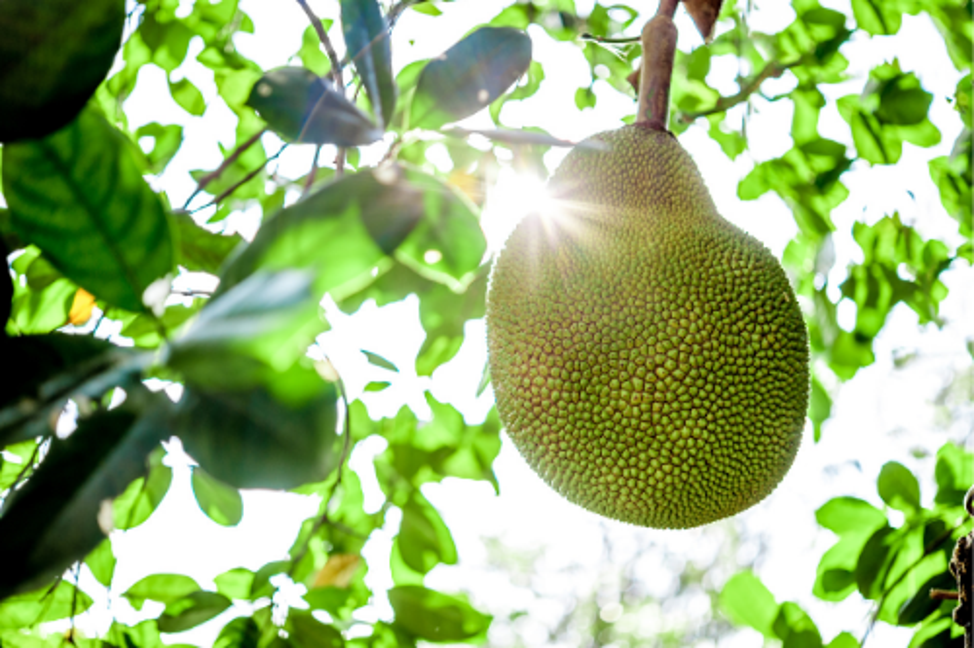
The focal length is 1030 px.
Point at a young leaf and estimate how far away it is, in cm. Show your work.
Position in the image: (470, 76)
Endpoints: (410, 119), (526, 36)
Span in pixels = √((526 - 410)² + (119 - 36)²) = 143 px
Real span ≈ 9.4 cm
Depth = focal length × real span / span in pixels = 1030 × 9.4 / 143 = 67.7 cm
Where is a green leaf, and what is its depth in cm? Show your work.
Position in the image: (336, 232)
Endpoints: (221, 283), (421, 195)
Span in pixels = √((421 - 221)² + (283 - 195)²) = 219 px
Real span ≈ 10.7 cm
Depth = focal length × real span / span in pixels = 1030 × 10.7 / 219 = 50.3 cm
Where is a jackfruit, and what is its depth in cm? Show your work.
Position in the image: (647, 343)
Endpoints: (589, 141), (702, 522)
Span in pixels = √((702 - 589)² + (522 - 141)²) = 397 px
Real span ≈ 38.5 cm
Depth = focal length × real span / span in pixels = 1030 × 38.5 / 397 = 99.9 cm
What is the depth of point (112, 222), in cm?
52.6
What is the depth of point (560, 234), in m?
1.07
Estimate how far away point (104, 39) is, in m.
0.52
